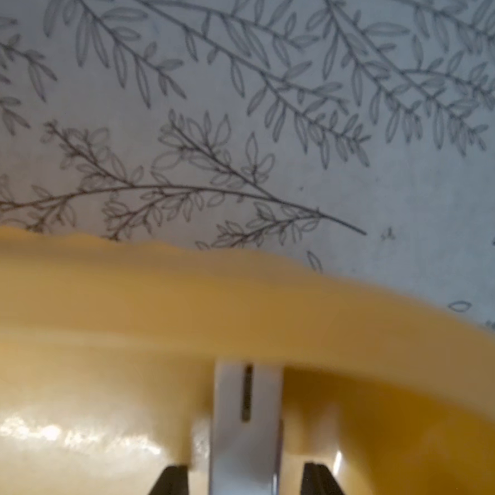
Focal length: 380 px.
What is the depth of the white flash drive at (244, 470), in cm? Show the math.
Real span ≈ 1.7 cm
Endpoints: (208, 468), (280, 472)
Span in the image = √((280 - 208)² + (472 - 468)²) = 72 px
Distance = focal length · real span / span in the image = 380 · 1.7 / 72 = 9.0 cm
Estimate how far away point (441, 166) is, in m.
0.09
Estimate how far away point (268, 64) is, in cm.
8.3
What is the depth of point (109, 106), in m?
0.08
